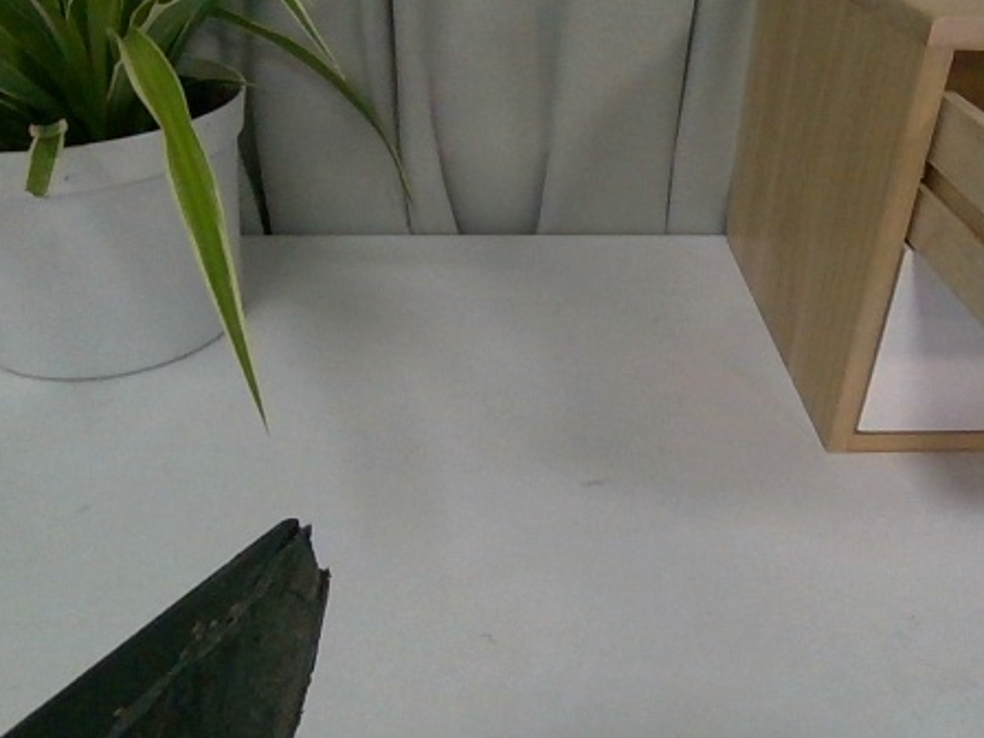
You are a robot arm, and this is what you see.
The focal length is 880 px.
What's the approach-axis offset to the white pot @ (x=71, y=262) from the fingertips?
approximately 31.0 cm
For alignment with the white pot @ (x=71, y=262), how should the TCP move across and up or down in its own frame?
25.6 cm to the left; 9.2 cm down
